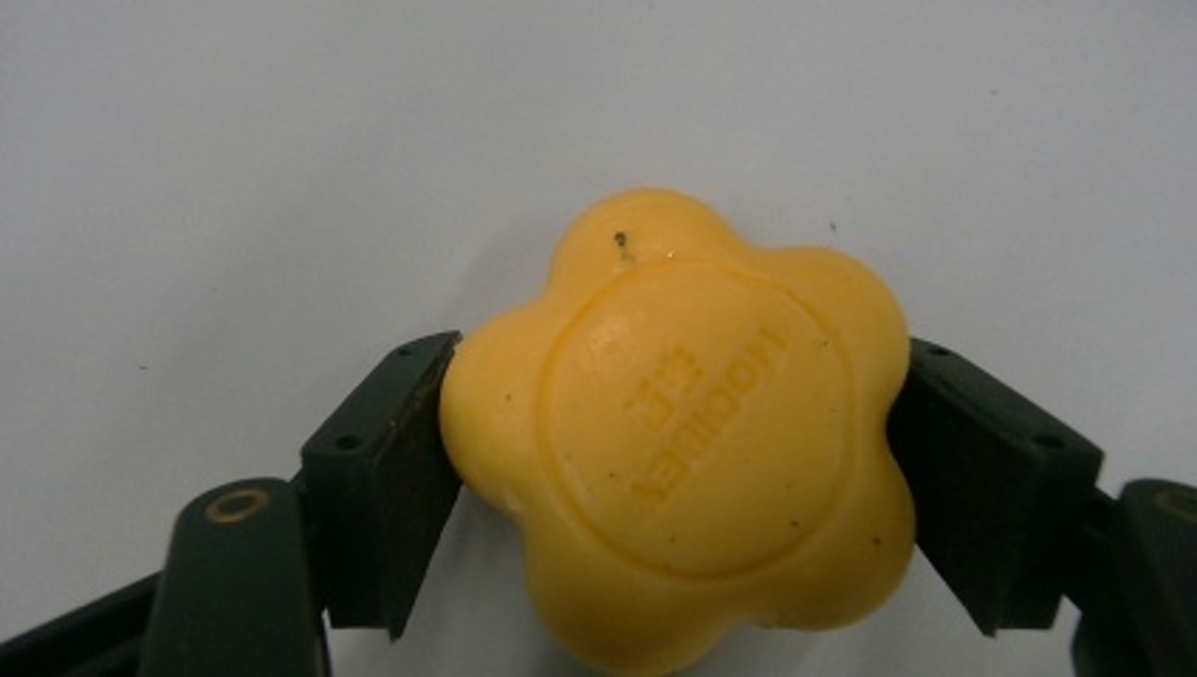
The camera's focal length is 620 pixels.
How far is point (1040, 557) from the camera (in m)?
0.067
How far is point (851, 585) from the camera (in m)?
0.070
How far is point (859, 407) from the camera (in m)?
0.071
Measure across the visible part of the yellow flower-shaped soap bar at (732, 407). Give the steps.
True size ≈ 5.6 cm
Edge pixels: (468, 481), (906, 360)
Apparent size = √((906 - 468)² + (481 - 360)²) = 454 px
